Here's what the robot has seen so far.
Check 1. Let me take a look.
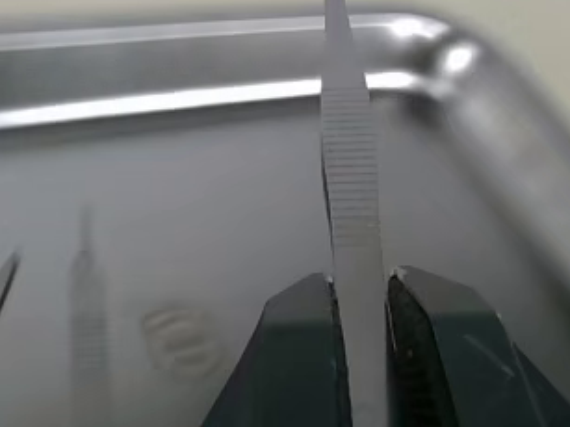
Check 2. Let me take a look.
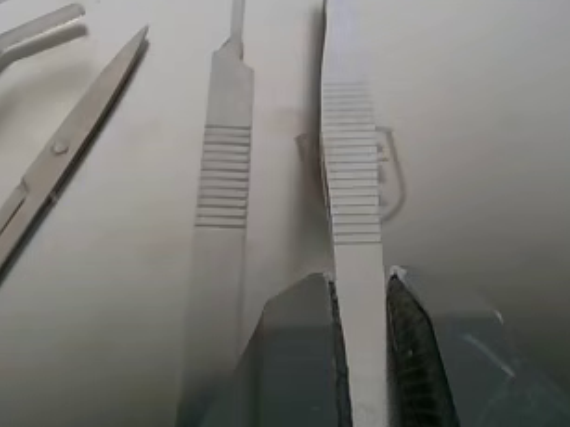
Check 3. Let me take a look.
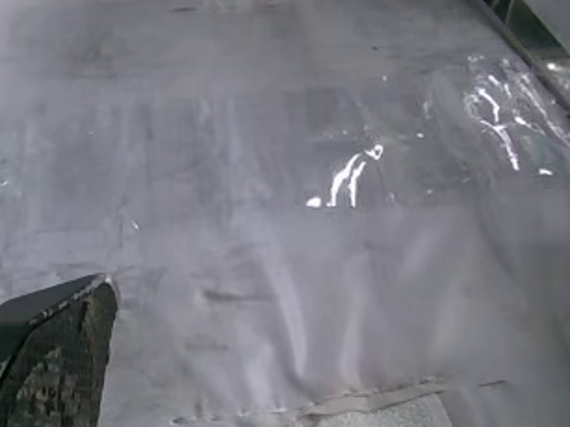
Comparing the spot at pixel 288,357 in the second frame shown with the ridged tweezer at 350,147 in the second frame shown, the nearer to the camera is the spot at pixel 288,357 in the second frame shown.
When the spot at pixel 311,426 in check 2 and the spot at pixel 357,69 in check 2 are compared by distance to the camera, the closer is the spot at pixel 311,426 in check 2.
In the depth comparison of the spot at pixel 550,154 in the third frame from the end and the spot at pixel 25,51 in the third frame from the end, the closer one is the spot at pixel 25,51 in the third frame from the end.
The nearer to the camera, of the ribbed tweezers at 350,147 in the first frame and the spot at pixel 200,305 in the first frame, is the ribbed tweezers at 350,147 in the first frame.
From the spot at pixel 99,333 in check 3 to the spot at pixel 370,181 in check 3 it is 5.1 centimeters.
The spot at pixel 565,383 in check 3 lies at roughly 9.3 centimeters from the camera.
